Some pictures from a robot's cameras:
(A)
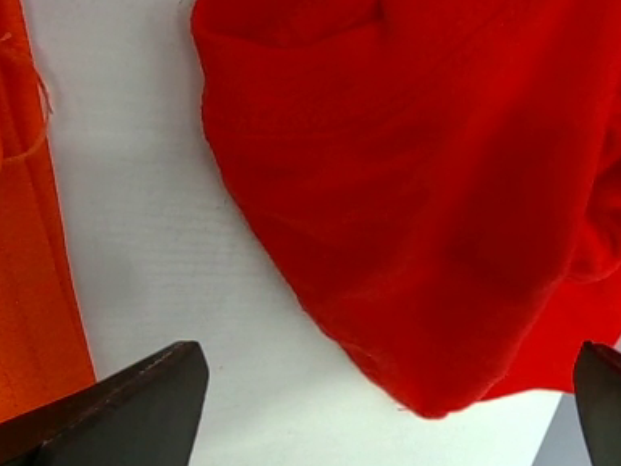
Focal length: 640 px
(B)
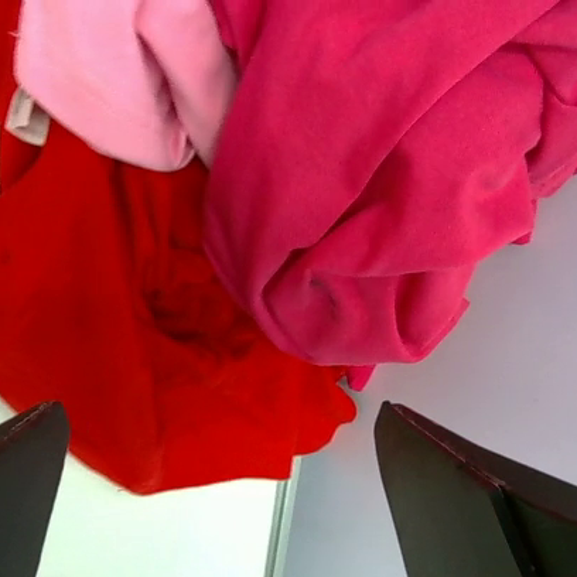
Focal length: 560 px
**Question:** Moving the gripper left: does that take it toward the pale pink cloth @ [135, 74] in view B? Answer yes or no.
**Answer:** Yes

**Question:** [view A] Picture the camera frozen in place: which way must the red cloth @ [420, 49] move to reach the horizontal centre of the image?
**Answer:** Left

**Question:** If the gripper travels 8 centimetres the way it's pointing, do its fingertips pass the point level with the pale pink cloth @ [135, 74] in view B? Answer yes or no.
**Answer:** No

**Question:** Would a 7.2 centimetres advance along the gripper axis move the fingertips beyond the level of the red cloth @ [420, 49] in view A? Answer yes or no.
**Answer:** Yes

